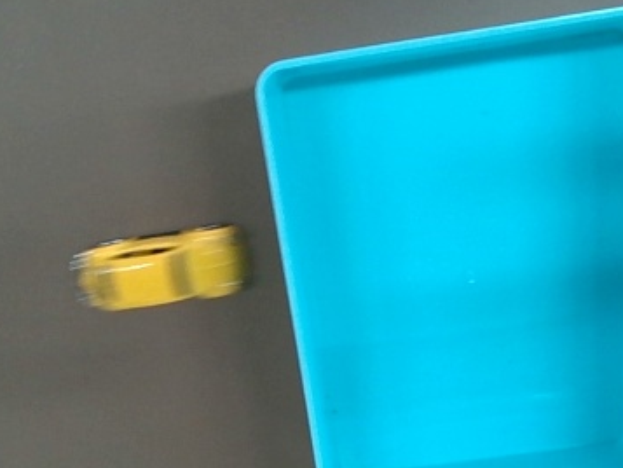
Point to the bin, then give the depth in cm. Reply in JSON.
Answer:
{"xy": [492, 302], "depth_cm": 47.8}

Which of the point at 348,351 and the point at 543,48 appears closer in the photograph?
the point at 543,48

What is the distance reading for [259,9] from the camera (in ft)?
1.42

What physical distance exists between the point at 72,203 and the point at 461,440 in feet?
1.08

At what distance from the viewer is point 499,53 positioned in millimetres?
436

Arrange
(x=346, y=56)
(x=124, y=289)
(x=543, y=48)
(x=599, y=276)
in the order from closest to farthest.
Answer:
(x=346, y=56)
(x=124, y=289)
(x=543, y=48)
(x=599, y=276)

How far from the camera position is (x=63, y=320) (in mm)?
474

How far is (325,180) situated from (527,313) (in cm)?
17.3

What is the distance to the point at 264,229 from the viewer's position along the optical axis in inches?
18.26

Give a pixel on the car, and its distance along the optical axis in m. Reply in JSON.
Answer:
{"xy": [161, 269], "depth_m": 0.404}

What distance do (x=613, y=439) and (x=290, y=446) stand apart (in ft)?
0.80

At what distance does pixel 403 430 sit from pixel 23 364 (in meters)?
0.29

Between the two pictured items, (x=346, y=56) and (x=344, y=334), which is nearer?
(x=346, y=56)

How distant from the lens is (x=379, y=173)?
454mm

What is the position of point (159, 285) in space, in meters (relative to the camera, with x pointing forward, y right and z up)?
(0.405, -0.092, -0.031)

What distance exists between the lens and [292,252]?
0.37 metres

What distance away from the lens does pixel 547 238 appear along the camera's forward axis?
46.8 centimetres

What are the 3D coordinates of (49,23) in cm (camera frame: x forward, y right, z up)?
(42.9, -16.5, 13.2)

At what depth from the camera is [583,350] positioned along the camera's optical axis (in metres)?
0.49
